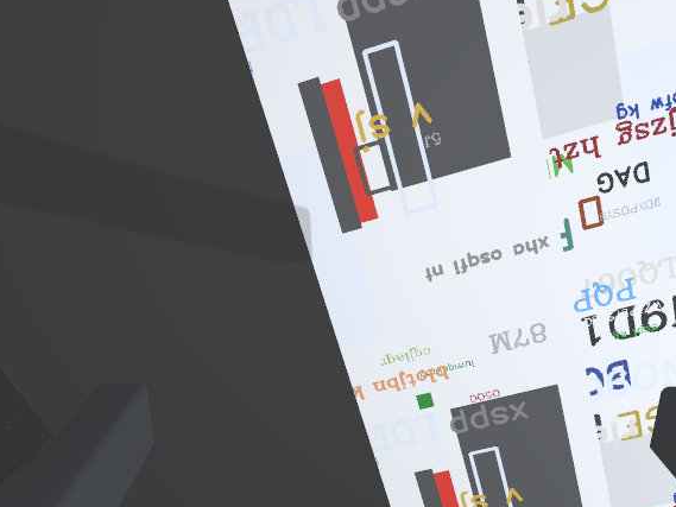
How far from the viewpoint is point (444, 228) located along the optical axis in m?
0.158

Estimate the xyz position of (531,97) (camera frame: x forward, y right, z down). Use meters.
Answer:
(0.146, 0.055, -0.045)

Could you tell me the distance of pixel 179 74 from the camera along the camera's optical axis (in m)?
0.148

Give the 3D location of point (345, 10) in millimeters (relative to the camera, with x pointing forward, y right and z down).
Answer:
(142, 2, -68)

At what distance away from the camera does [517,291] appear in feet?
0.534

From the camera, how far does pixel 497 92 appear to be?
0.146m

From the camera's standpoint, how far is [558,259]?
159 millimetres

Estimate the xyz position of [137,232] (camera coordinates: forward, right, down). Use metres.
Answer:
(0.162, -0.064, -0.007)

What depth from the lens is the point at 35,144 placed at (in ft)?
0.509

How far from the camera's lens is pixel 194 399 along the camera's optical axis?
0.178 metres

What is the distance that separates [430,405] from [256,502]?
0.246 feet

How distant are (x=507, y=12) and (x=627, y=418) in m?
0.137

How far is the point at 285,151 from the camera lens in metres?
0.153

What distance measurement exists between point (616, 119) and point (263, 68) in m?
0.103

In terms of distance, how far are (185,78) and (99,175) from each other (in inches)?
1.60

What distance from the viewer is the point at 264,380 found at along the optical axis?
0.574 ft

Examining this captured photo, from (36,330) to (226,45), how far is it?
0.114m

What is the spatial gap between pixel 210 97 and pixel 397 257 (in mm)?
74
